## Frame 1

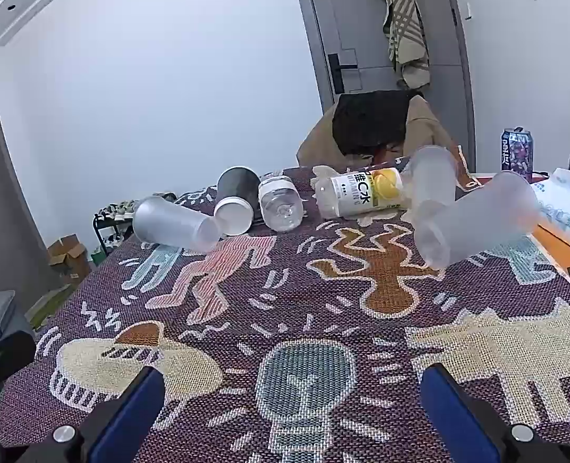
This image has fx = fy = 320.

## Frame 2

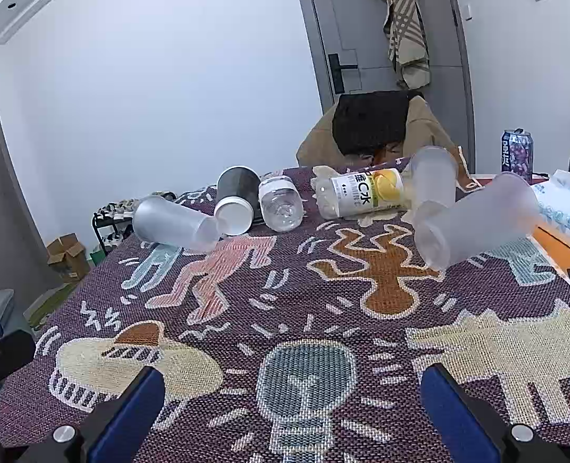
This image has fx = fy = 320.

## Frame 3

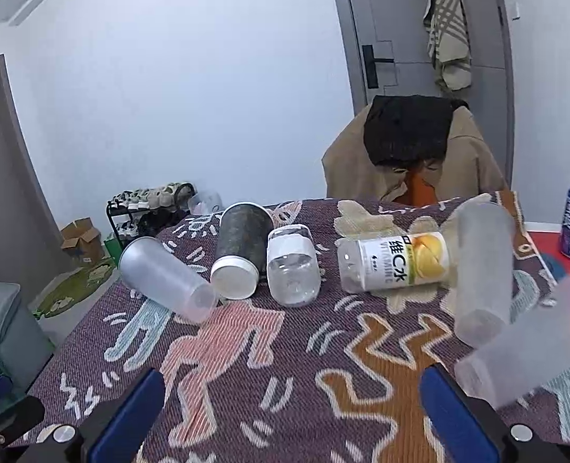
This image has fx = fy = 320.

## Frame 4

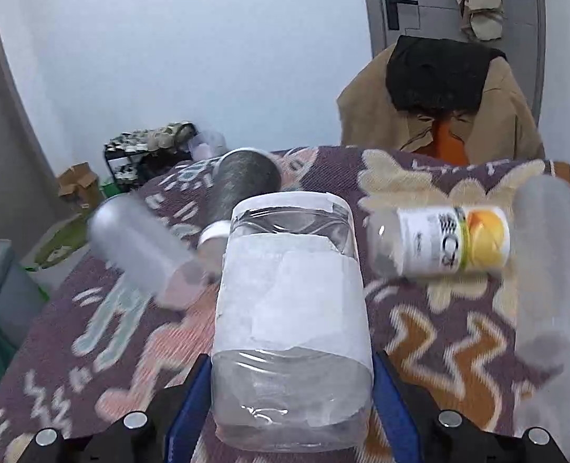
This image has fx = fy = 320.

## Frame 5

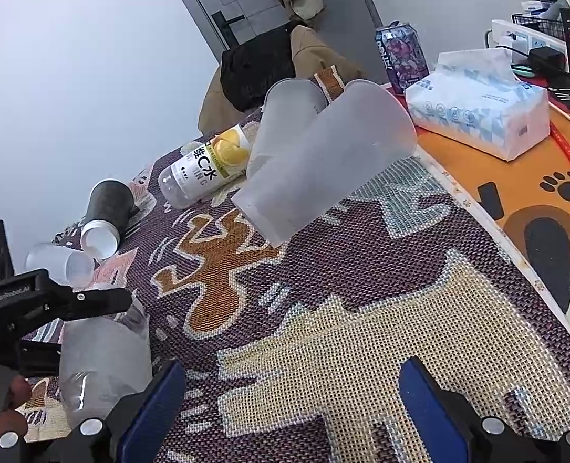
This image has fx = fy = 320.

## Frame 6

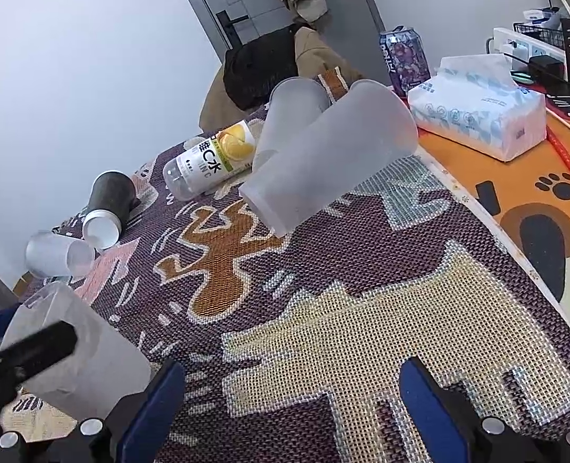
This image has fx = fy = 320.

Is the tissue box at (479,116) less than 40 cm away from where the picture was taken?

Yes.

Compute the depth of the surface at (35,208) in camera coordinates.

~185.3 cm.

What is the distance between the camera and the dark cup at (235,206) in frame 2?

~49.9 cm.

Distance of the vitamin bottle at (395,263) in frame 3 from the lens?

~34.9 cm.

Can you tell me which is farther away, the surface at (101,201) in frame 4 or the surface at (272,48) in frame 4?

The surface at (101,201) in frame 4.

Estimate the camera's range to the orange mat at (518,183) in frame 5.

~21.5 cm.

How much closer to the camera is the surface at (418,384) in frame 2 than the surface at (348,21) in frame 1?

130.0 cm.

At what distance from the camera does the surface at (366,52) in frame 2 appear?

~156.7 cm.

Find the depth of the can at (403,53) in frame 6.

~40.2 cm.

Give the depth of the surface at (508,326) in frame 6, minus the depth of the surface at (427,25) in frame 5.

-92.3 cm.

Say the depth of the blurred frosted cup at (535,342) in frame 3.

~19.5 cm.

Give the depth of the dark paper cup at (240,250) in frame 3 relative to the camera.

~41.3 cm.

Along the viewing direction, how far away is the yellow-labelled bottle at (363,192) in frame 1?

~46.5 cm.

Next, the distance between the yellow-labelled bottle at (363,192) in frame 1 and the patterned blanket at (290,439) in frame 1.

~36.1 cm.

